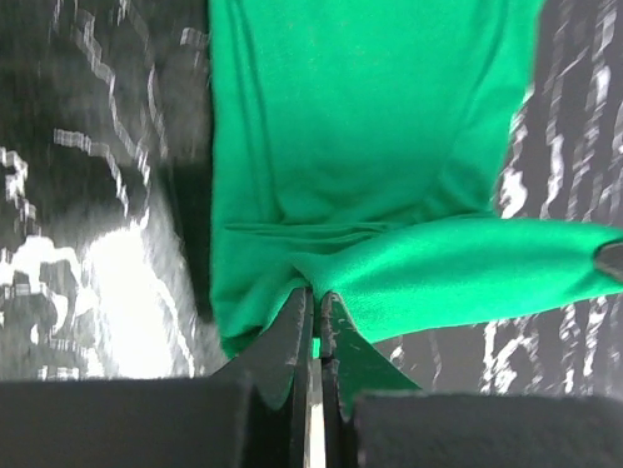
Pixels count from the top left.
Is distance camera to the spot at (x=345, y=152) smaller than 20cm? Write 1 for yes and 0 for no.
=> 0
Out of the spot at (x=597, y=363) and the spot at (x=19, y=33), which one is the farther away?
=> I'd go with the spot at (x=597, y=363).
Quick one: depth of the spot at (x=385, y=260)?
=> I'd estimate 18.2cm.
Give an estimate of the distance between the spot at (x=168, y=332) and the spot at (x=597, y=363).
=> About 46.9cm.
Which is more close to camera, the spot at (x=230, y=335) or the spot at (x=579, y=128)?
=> The spot at (x=230, y=335) is in front.
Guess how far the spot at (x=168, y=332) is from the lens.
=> Depth: 24.9cm.
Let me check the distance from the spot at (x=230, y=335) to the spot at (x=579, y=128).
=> Estimated: 33.1cm.
